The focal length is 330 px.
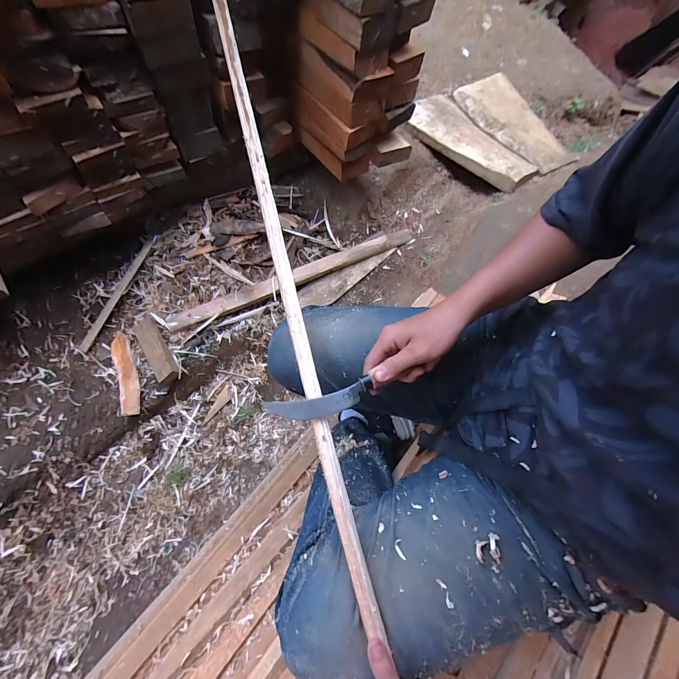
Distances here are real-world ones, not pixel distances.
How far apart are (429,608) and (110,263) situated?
1.246m

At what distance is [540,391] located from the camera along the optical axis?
1.067 feet

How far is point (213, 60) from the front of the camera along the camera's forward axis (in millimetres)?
823

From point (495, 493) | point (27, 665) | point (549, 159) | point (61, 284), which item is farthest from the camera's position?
point (549, 159)

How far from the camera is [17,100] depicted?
652mm

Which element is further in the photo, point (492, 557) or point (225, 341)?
point (225, 341)

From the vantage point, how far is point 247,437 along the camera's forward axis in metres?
0.995

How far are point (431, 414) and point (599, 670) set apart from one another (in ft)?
1.229

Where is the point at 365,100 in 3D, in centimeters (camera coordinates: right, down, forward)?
(7.1, -65.0, 89.9)

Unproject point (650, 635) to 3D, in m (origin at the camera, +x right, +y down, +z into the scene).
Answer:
(0.398, 0.379, 0.424)

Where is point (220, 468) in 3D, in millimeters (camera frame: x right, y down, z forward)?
(-342, 370, 952)

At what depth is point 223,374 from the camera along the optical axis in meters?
1.062

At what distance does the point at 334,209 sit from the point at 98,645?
140.9 centimetres

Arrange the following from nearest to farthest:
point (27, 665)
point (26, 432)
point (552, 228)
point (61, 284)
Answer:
1. point (552, 228)
2. point (27, 665)
3. point (26, 432)
4. point (61, 284)

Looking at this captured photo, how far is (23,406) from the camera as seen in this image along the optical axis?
0.903 metres

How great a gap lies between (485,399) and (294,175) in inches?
46.97

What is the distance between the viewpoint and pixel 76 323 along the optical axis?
1005mm

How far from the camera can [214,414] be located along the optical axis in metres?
1.029

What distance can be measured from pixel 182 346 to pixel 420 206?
3.684 ft

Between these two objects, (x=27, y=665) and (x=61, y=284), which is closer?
(x=27, y=665)

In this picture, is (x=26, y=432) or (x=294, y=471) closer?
(x=294, y=471)

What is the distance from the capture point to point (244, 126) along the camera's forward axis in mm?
519

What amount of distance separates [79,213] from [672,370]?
1.160 meters
